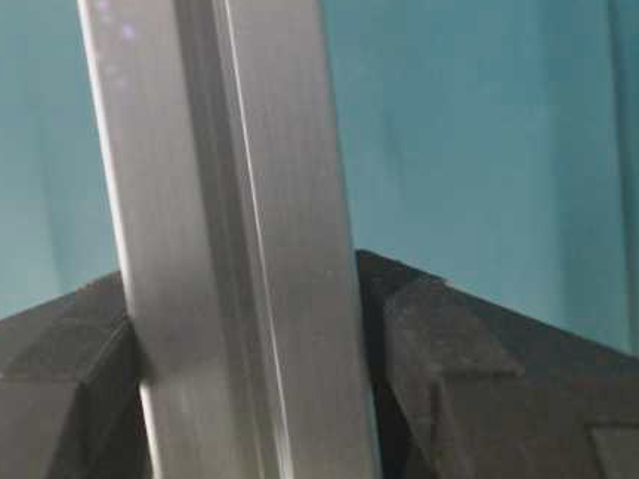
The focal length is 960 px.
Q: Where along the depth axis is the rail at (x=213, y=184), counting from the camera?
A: Approx. 10.9 cm
